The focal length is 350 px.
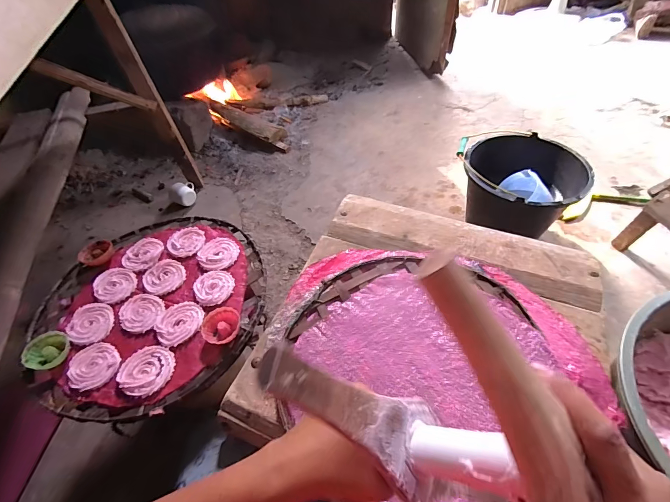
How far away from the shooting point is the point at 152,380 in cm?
52.8

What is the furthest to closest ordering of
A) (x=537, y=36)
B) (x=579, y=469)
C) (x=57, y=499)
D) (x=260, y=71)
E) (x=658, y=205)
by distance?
(x=537, y=36)
(x=260, y=71)
(x=658, y=205)
(x=57, y=499)
(x=579, y=469)

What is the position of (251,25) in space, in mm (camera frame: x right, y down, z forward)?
(-492, -1322, 2031)

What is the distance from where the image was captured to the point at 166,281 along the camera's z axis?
2.127ft

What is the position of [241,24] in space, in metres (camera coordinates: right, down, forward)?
(-0.536, -1.305, 1.991)

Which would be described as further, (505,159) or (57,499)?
(505,159)

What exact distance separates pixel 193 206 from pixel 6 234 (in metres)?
0.629

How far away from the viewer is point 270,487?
258mm

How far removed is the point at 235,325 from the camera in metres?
0.578

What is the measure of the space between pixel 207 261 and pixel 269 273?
16.06 inches

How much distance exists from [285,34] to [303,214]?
1.543 m

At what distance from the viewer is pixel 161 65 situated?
4.424ft

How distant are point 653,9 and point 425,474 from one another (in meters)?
2.802

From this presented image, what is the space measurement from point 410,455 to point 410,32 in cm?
221.9

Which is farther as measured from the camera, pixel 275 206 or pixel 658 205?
pixel 275 206

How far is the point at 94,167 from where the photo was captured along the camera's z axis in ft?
4.856

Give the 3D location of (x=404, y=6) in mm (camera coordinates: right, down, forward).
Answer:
(401, -1415, 2005)

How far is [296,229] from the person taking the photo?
119.3cm

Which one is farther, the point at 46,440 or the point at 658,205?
the point at 658,205

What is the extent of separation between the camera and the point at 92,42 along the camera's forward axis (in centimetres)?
101.3

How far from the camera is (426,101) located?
5.506 ft

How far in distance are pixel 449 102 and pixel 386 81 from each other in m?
0.408

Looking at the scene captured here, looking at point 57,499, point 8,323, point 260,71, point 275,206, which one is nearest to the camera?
point 8,323
